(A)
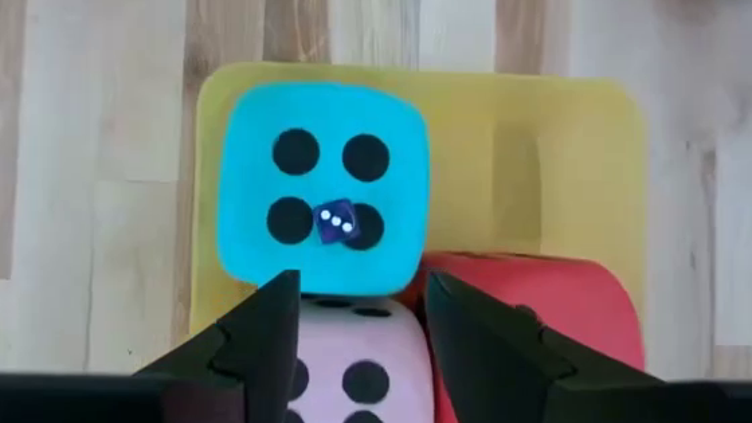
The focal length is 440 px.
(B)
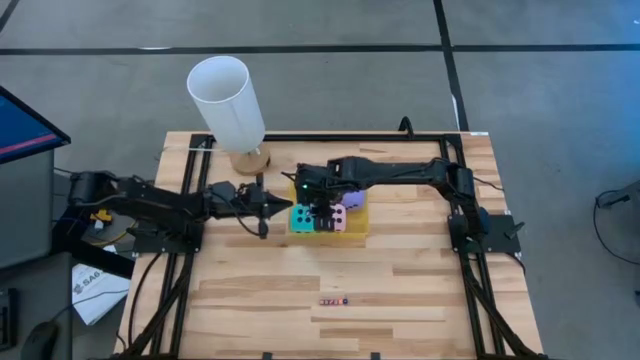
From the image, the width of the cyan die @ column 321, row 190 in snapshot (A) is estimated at 0.076 m.
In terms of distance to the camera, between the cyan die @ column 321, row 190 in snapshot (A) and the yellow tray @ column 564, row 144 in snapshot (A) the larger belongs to the yellow tray.
